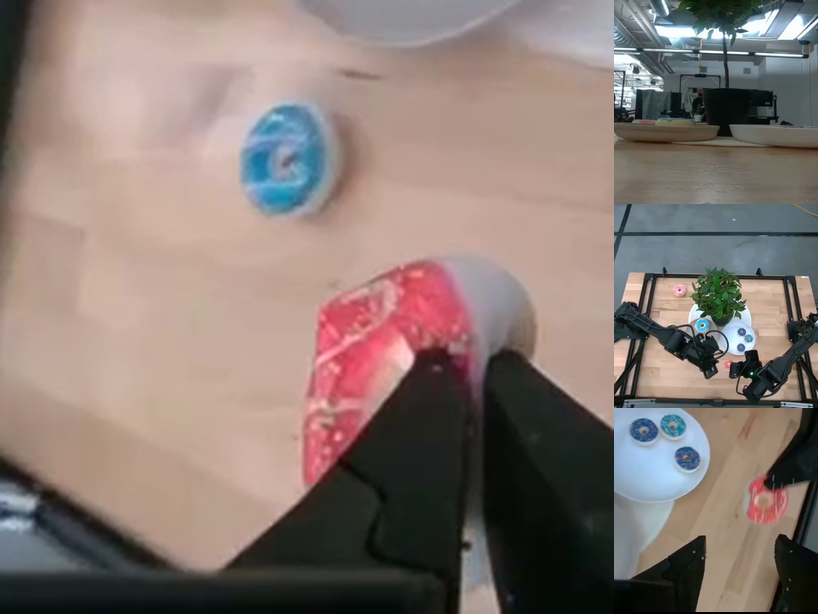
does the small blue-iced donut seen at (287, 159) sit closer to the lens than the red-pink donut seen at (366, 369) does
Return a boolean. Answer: false
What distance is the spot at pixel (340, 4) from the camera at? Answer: 0.353 meters
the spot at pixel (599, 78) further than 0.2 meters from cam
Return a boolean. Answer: true
